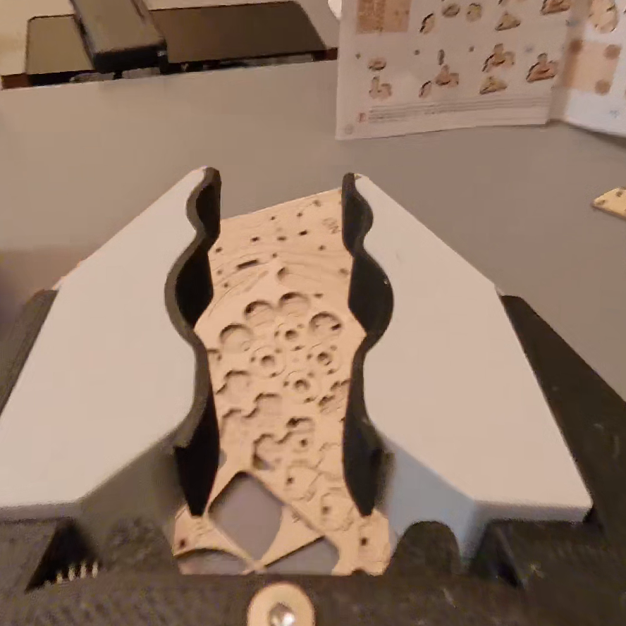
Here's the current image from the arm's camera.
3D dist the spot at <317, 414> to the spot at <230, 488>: 5.2 centimetres
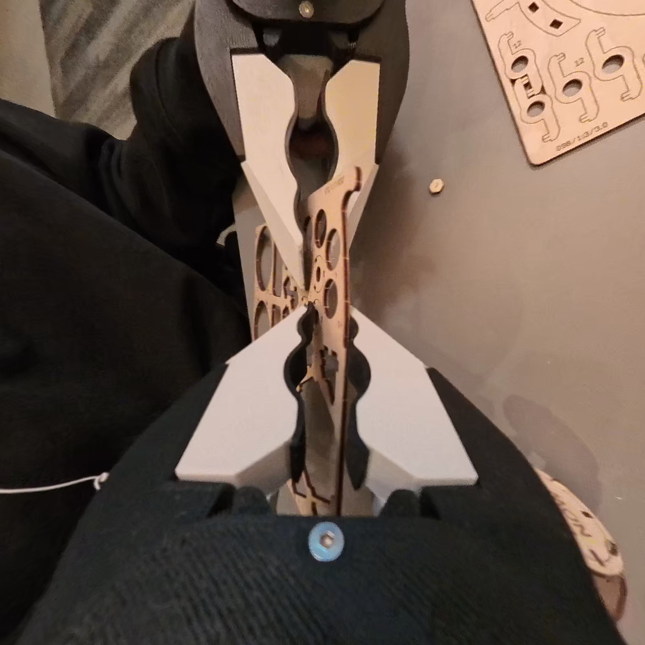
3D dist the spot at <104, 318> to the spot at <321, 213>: 20.8 centimetres
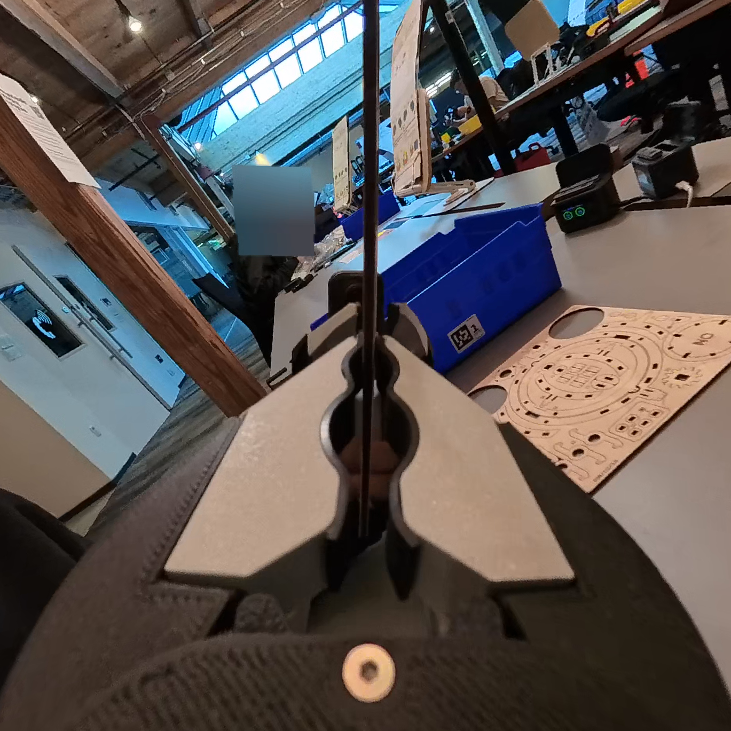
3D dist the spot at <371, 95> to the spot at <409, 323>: 10.7 centimetres
